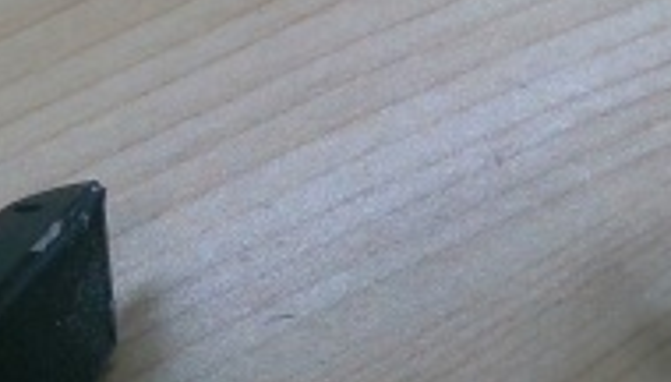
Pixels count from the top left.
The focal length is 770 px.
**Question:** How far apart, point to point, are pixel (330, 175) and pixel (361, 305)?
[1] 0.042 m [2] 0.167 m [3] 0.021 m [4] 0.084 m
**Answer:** [3]

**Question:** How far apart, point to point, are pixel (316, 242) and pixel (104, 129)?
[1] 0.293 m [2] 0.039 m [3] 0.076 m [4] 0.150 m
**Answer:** [2]

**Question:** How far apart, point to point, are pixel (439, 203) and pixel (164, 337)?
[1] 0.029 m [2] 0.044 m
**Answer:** [2]

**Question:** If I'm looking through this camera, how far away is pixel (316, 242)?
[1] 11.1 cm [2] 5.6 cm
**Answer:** [1]

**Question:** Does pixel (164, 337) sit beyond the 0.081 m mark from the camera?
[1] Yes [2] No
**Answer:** [1]

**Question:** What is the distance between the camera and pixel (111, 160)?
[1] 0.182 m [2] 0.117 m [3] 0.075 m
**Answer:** [2]

